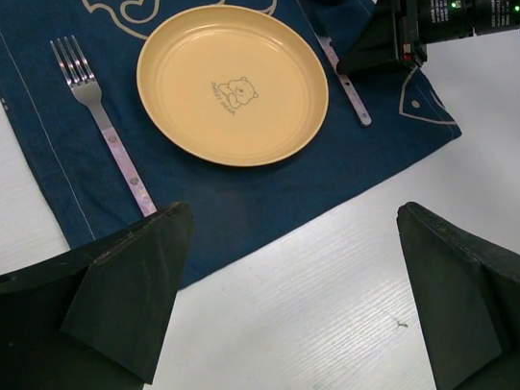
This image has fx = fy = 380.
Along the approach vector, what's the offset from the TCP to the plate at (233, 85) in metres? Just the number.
0.246
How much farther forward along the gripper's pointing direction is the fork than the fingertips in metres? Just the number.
0.223
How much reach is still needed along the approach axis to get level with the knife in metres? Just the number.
0.366
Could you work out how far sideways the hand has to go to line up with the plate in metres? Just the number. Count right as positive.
-0.077
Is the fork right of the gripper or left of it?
left
